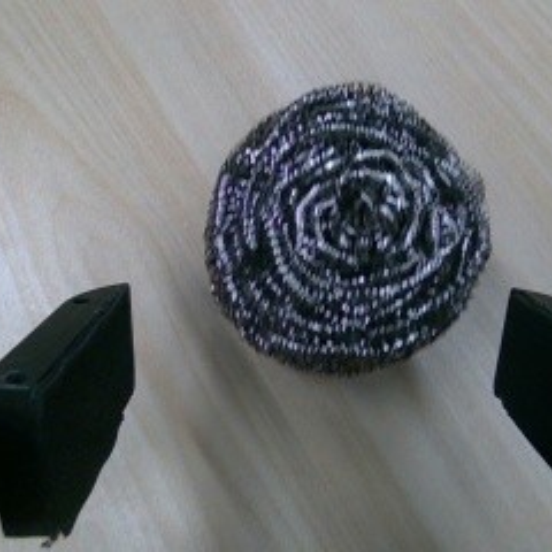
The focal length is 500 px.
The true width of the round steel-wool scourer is 5.6 centimeters.
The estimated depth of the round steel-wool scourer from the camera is 9.4 centimeters.
